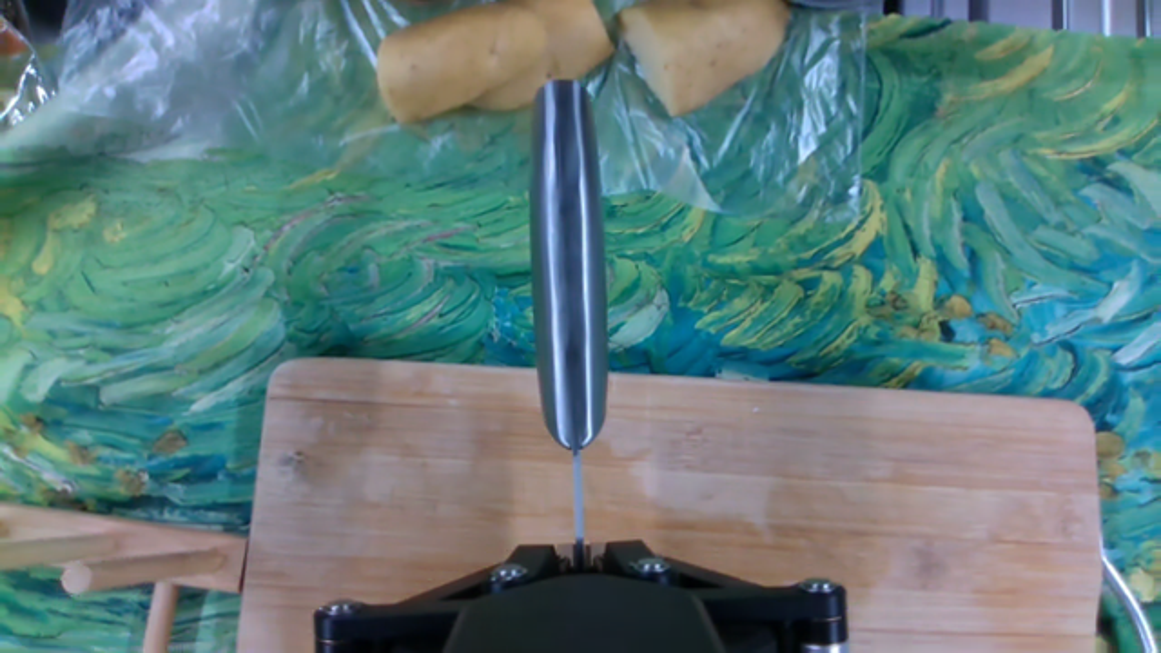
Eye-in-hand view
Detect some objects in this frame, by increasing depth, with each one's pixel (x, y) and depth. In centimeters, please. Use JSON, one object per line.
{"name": "wooden rack", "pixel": [95, 554], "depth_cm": 31.7}
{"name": "wooden cutting board", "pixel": [947, 521], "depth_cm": 32.2}
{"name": "clear plastic bag", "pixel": [164, 77], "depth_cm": 37.4}
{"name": "potato", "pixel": [688, 53], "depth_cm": 37.8}
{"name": "potato", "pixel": [432, 68], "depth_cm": 37.9}
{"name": "potato", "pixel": [577, 38], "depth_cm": 38.8}

